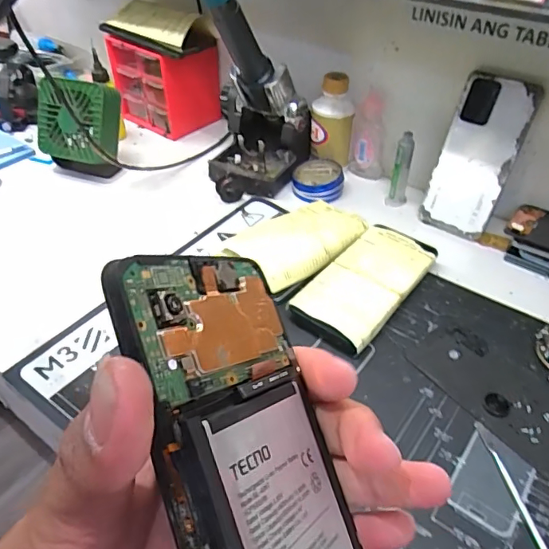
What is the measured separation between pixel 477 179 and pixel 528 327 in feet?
0.538

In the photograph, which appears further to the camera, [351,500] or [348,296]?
[348,296]

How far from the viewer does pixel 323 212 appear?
56.2cm

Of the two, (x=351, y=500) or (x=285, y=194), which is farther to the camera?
(x=285, y=194)

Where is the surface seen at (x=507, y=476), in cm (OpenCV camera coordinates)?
(16.5, 14.3, 34.2)

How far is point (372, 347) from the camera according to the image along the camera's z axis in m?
0.423

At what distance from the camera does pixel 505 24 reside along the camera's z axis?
1.523 feet

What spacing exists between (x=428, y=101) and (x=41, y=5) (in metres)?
0.680

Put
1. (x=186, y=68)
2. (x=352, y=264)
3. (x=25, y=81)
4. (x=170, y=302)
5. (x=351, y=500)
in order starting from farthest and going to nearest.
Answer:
(x=25, y=81) > (x=186, y=68) > (x=352, y=264) > (x=351, y=500) > (x=170, y=302)

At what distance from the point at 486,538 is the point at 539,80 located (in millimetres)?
410

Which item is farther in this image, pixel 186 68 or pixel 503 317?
pixel 186 68

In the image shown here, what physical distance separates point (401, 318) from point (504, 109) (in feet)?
0.767

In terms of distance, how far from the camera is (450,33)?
1.639 ft

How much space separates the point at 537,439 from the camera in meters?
0.360

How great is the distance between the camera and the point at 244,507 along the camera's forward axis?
0.129 m

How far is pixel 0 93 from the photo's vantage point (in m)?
0.701

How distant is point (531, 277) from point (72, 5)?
82.1cm

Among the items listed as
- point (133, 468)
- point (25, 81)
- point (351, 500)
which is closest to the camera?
point (133, 468)

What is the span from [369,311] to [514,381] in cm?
12.9

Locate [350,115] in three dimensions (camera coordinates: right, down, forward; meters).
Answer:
(0.091, -0.191, 0.590)

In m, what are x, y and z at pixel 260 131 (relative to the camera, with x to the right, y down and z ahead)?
(-0.018, -0.183, 0.630)

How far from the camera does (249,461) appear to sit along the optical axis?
5.42 inches

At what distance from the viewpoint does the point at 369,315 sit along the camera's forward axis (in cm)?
42.1
